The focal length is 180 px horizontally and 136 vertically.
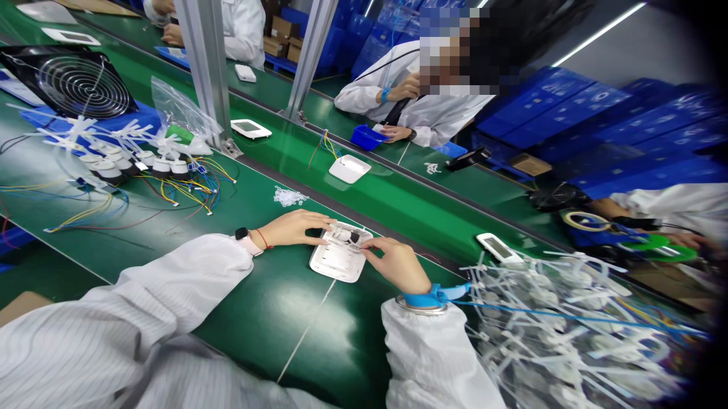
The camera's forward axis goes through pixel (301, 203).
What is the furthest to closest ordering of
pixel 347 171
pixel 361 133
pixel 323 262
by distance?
1. pixel 361 133
2. pixel 347 171
3. pixel 323 262

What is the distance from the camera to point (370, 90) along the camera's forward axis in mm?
663

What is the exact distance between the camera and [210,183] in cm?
37.8

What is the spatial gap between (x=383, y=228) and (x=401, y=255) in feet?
0.61

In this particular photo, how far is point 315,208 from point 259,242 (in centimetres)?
18.5

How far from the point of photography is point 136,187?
34.5 cm

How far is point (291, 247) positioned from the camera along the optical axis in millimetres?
333

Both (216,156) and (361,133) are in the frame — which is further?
(361,133)

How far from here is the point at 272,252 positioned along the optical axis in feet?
1.09

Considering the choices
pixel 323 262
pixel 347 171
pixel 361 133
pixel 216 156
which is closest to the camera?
pixel 323 262

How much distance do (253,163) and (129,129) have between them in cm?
23.4

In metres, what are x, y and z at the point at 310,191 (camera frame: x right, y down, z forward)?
(0.021, -0.040, 0.436)

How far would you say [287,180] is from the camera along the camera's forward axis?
1.457ft

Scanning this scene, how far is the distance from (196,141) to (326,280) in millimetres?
472

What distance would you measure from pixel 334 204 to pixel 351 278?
0.687ft

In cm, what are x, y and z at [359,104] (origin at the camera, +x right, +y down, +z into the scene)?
(23.0, -53.2, 70.9)

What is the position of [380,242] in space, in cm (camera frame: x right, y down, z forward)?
(12.8, 8.3, 29.0)

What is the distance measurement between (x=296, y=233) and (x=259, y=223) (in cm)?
10.1

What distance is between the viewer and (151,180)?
1.178 ft

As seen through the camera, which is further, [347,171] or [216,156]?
[347,171]

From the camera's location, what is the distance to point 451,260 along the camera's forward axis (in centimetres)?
44.0

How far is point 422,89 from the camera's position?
622mm

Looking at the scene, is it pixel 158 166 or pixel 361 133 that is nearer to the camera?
pixel 158 166
